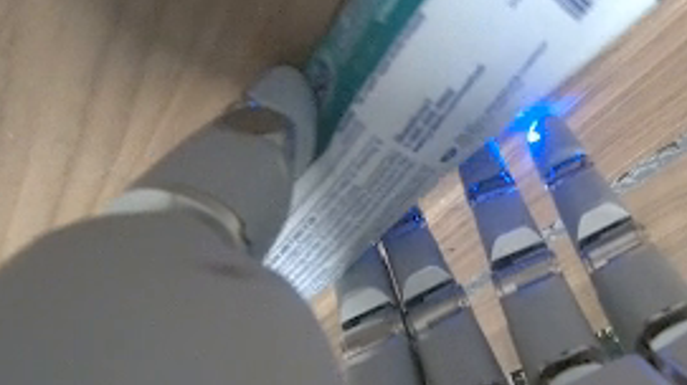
Query: Estimate the distance from the camera to the spot at 340,191.
Result: The depth is 5.1 in.
Query: Judging from the image, how far is the spot at 335,206 from the spot at 409,145?
Result: My estimate is 0.9 in.
Query: Which one is deeper in the image, the spot at 335,206 or the spot at 41,186?
Result: Probably the spot at 41,186.
Query: Give me the depth of the spot at 229,56.
Result: I'd estimate 5.4 in.
Query: The spot at 133,153 vs the spot at 409,145, which is nearer the lens?
Result: The spot at 409,145, I think.
